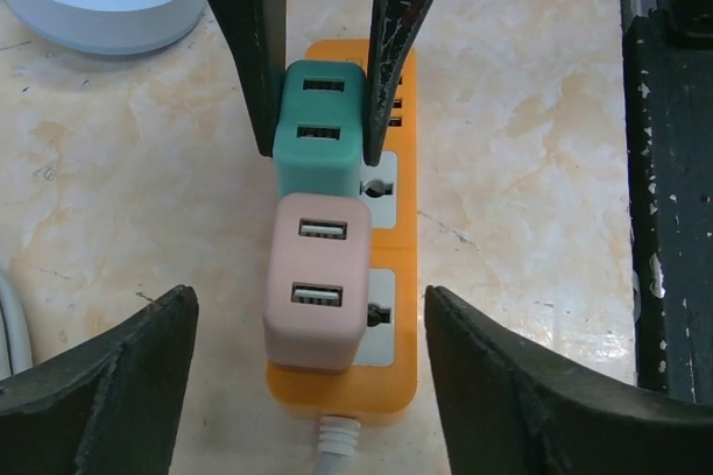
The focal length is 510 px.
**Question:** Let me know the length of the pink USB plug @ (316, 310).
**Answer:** 1.8 inches

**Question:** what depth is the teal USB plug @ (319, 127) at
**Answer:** 5.8 inches

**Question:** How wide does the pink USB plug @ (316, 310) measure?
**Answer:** 1.0 inches

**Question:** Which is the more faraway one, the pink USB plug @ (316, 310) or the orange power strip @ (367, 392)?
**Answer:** The orange power strip

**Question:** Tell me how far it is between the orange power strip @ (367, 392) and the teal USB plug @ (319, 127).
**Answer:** 3.3 inches

